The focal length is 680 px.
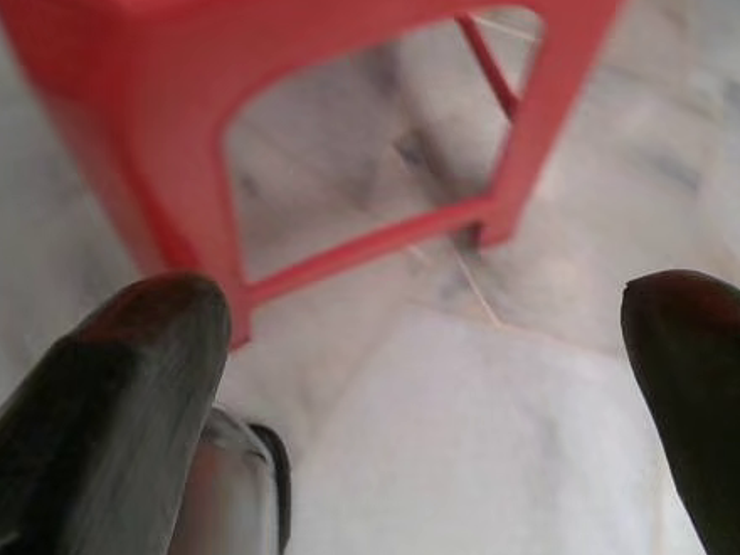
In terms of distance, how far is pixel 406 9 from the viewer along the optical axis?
245 mm

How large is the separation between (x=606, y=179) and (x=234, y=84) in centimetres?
54.5

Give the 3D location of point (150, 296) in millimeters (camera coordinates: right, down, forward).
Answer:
(-28, 2, 87)

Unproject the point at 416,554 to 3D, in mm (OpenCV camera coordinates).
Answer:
(41, 240, 594)

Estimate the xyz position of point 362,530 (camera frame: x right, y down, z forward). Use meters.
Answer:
(-0.006, 0.219, 0.595)

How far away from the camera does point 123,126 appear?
24.6 centimetres

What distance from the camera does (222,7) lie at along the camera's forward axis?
21.0 centimetres

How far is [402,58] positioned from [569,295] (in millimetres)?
301

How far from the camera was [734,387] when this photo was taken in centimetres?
7.2

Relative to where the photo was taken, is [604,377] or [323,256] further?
[604,377]

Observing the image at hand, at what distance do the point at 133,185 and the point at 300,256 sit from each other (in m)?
0.358

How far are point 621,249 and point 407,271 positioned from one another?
223 mm

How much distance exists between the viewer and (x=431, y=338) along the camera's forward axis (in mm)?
638

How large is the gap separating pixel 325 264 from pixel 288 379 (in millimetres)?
149

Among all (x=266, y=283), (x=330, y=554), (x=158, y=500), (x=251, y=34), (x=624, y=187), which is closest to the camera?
(x=158, y=500)

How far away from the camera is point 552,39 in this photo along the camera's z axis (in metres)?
0.325

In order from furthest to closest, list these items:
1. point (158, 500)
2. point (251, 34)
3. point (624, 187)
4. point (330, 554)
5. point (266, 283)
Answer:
point (624, 187)
point (330, 554)
point (266, 283)
point (251, 34)
point (158, 500)

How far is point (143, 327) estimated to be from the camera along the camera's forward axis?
3.06 inches

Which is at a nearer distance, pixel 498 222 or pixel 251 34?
pixel 251 34

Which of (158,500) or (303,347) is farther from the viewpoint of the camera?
(303,347)

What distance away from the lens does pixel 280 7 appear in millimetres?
219

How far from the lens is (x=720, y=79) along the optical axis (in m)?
0.750

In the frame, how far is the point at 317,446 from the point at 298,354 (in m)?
0.084
